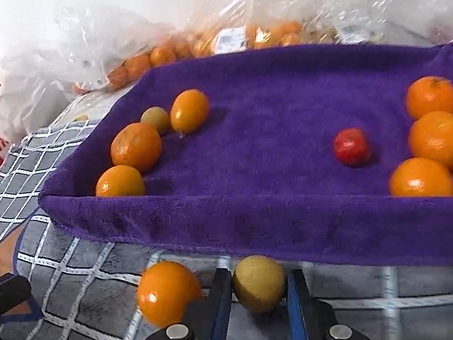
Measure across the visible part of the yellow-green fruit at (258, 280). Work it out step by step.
Real size ≈ 2.5 cm
Endpoints: (258, 255), (258, 314)
Size in pixels = 314 - 255 = 59 px
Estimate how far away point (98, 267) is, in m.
0.16
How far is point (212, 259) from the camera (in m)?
0.15
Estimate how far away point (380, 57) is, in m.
0.23
